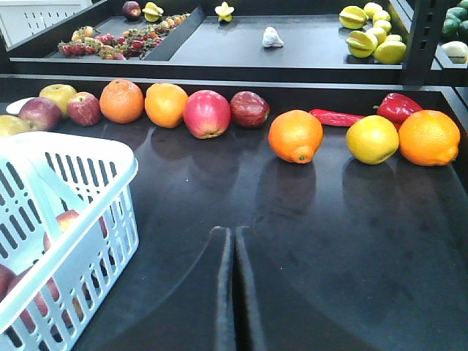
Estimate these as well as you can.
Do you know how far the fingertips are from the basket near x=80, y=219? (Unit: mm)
265mm
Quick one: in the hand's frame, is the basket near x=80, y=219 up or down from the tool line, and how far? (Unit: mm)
100mm down
